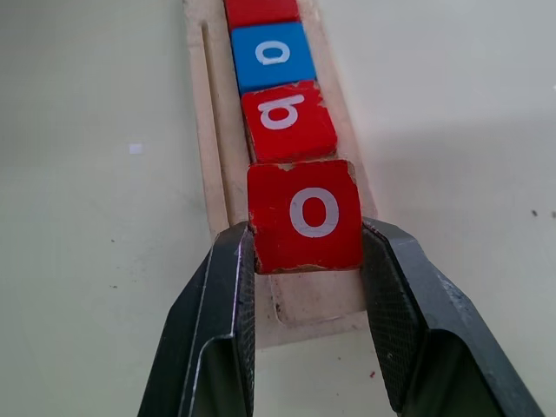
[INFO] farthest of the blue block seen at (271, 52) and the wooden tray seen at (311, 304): the blue block
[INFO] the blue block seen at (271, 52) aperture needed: 3.2 centimeters
